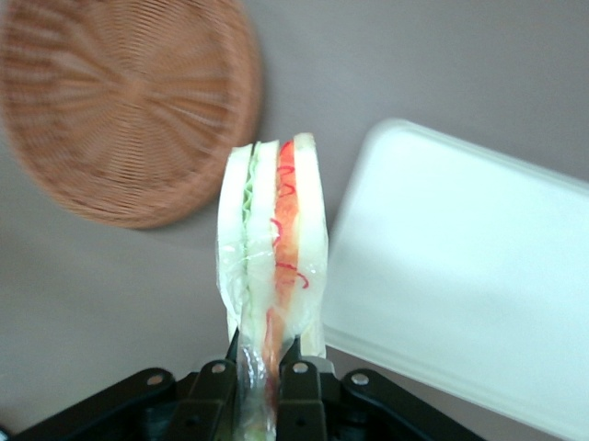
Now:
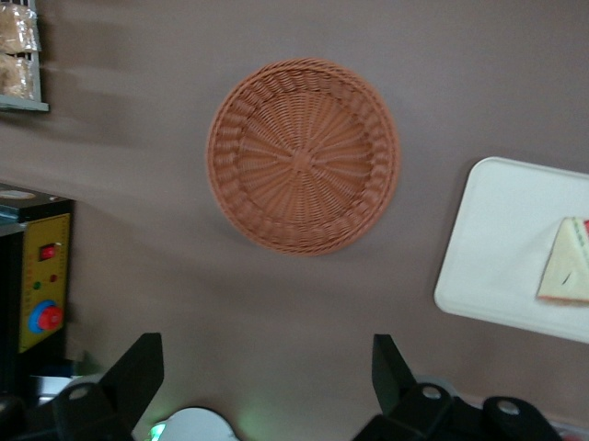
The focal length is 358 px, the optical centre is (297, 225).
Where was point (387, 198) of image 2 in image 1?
hidden
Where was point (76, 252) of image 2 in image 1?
out of view
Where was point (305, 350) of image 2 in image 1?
[126, 360]
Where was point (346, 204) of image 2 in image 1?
[189, 161]
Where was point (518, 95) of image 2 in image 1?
[447, 36]
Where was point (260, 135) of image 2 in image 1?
[86, 47]
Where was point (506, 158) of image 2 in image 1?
[421, 127]
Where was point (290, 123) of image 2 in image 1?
[127, 35]
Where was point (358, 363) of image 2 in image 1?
hidden
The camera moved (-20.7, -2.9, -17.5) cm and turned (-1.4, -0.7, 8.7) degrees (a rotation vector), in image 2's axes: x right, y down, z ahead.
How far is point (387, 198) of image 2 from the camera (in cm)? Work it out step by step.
Same point in image 1: hidden, so can't triangulate
Estimated depth ≈ 53.0 cm
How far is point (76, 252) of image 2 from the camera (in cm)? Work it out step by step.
Same point in image 1: out of view, so can't triangulate
Estimated depth ≈ 66.7 cm
